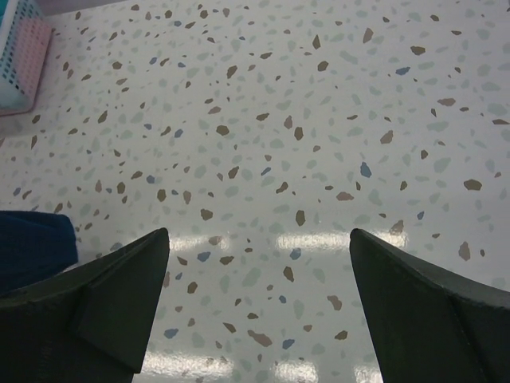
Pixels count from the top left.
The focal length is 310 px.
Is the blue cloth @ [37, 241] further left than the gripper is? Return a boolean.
true
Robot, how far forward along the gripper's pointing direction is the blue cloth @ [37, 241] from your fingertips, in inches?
The blue cloth @ [37, 241] is 4.1 inches ahead.
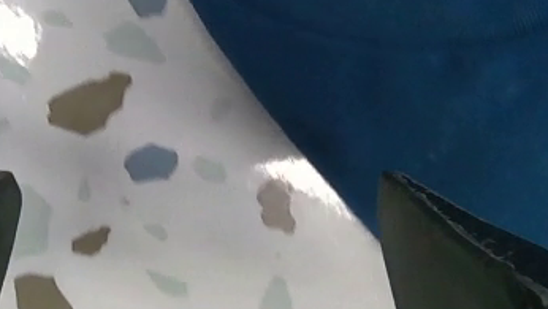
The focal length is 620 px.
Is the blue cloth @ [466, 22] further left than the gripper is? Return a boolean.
false
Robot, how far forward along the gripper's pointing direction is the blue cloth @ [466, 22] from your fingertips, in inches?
The blue cloth @ [466, 22] is 1.6 inches ahead.
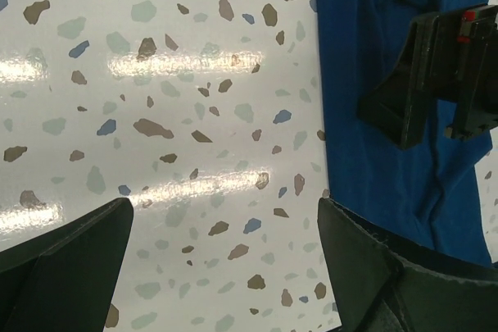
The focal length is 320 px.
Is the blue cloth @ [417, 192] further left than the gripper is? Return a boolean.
false
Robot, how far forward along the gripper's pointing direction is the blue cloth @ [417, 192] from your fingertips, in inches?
The blue cloth @ [417, 192] is 5.0 inches ahead.
